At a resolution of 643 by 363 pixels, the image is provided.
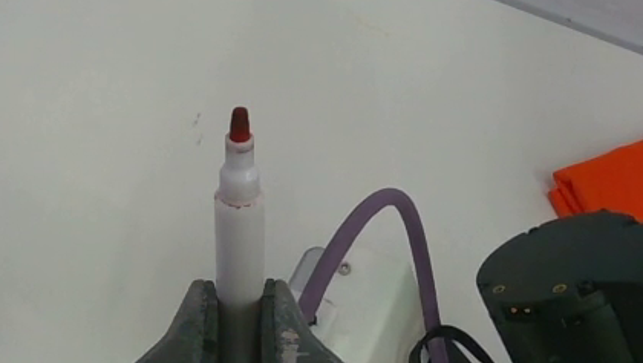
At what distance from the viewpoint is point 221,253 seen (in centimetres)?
11.8

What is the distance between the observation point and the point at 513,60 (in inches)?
24.84

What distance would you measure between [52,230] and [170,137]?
0.351ft

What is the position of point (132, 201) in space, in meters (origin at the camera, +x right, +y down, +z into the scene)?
(-0.125, 0.013, 0.423)

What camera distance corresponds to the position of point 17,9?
46.2cm

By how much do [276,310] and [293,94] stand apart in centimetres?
40.7

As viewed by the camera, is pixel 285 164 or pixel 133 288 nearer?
pixel 133 288

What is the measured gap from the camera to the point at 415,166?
1.726ft

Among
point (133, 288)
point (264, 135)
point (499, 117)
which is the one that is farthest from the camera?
point (499, 117)

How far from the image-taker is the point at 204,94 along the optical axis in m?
0.486

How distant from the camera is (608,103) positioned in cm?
65.0

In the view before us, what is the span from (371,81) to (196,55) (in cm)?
14.5

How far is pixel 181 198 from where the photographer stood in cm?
43.7

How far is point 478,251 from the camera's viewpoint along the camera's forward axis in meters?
0.508

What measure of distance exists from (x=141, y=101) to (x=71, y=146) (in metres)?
0.063

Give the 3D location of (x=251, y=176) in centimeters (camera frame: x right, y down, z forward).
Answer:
(-1.2, -0.1, 11.0)

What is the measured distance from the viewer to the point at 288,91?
0.517 metres

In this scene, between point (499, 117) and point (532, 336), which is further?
point (499, 117)

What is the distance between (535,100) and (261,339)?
54.1cm

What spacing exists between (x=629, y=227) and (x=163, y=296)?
0.272 metres

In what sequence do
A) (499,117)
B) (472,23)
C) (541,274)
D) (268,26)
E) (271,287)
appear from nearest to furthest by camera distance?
1. (271,287)
2. (541,274)
3. (268,26)
4. (499,117)
5. (472,23)

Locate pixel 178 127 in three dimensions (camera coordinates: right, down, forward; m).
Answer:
(-0.103, -0.038, 0.464)

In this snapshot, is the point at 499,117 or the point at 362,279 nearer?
the point at 362,279
